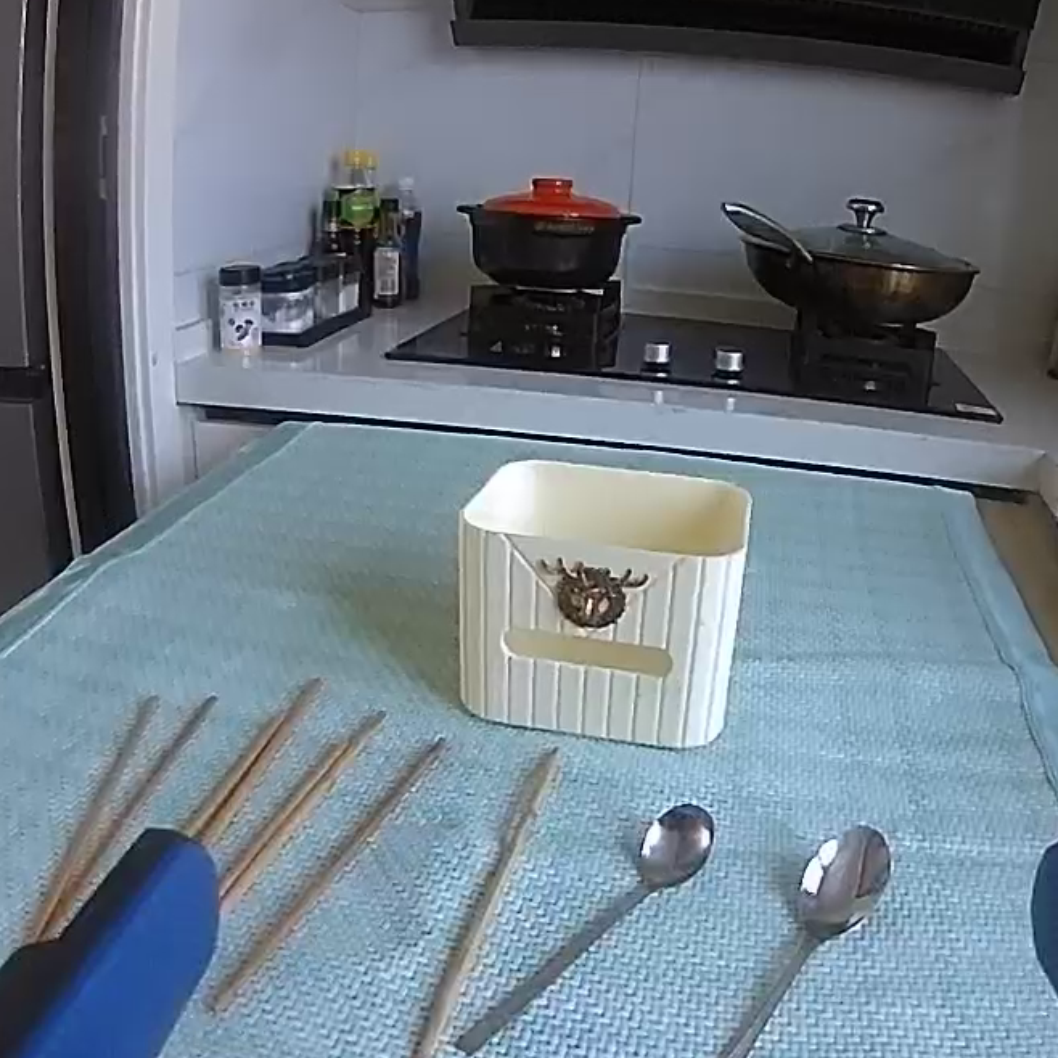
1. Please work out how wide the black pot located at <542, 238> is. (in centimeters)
20.3 centimeters
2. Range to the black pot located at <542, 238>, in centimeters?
123.9 centimeters, roughly.
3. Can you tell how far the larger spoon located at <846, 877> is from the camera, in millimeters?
Looks like 442 millimeters.
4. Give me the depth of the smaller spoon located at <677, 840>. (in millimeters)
About 465 millimeters from the camera.
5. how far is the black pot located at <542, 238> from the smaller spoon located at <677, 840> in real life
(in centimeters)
95.1 centimeters
